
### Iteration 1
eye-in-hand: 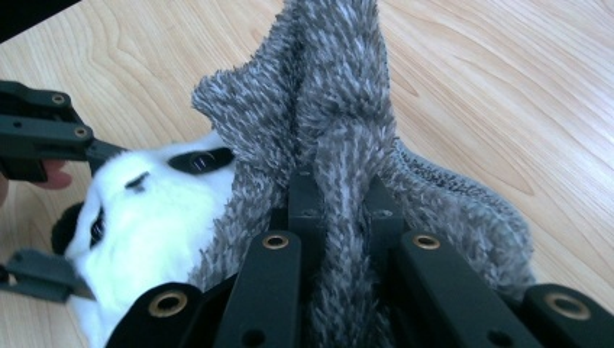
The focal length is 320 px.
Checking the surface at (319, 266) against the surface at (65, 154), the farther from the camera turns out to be the surface at (65, 154).

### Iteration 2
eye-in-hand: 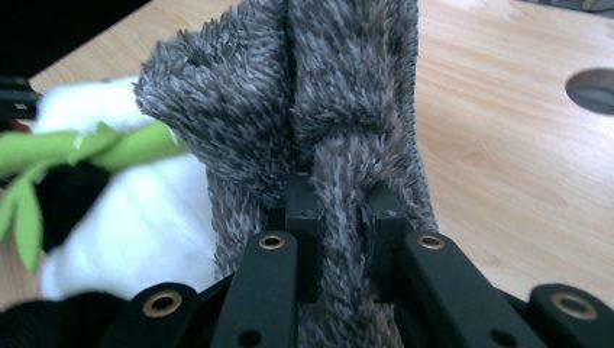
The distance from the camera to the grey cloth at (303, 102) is 8.9 centimetres.
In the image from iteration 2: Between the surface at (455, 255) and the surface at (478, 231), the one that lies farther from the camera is the surface at (478, 231).

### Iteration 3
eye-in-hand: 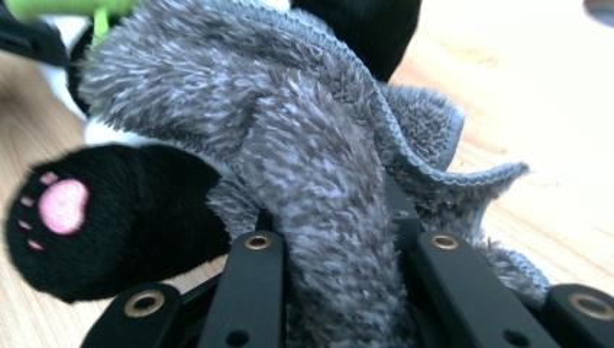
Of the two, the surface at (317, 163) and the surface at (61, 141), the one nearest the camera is the surface at (317, 163).
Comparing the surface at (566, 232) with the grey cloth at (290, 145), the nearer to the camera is the grey cloth at (290, 145).
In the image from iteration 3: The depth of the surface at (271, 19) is 9.4 centimetres.
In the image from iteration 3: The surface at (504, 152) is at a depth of 19.3 centimetres.
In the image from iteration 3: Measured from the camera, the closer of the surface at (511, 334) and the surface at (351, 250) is the surface at (511, 334).
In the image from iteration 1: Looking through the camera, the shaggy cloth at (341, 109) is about 9.4 centimetres away.
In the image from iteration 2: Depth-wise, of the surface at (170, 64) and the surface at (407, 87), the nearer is the surface at (170, 64).
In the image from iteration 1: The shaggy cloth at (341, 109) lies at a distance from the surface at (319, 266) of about 4.5 centimetres.
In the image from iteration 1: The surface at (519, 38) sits 24.0 centimetres from the camera.
